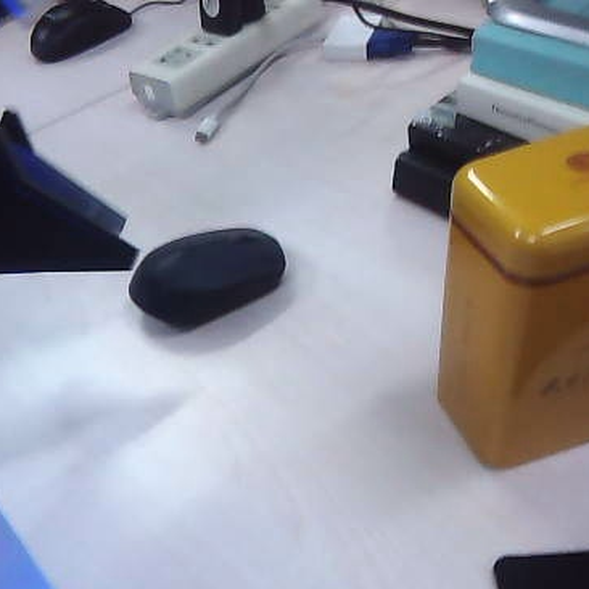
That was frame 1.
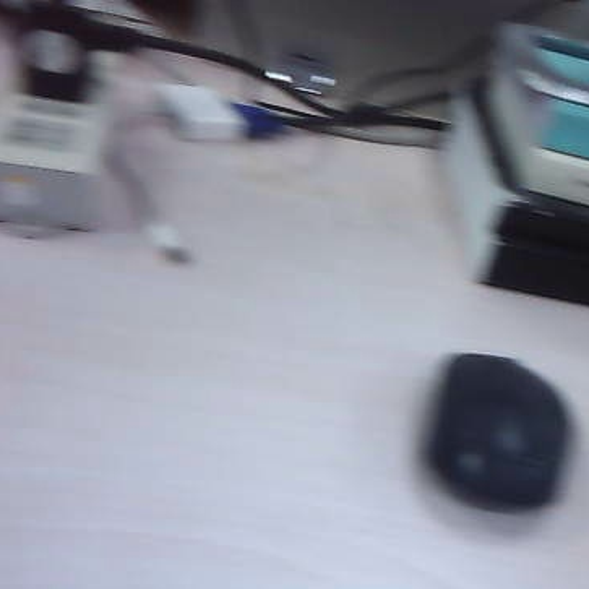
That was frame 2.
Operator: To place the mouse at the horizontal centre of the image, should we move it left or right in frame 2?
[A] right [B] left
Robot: B
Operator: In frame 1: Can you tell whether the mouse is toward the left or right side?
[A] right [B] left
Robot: B
